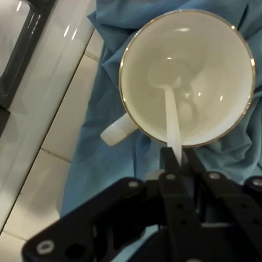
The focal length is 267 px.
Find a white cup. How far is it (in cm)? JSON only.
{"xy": [217, 124], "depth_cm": 19.6}
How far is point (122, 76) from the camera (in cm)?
18.4
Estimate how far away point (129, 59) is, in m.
0.184
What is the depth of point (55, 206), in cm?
31.0
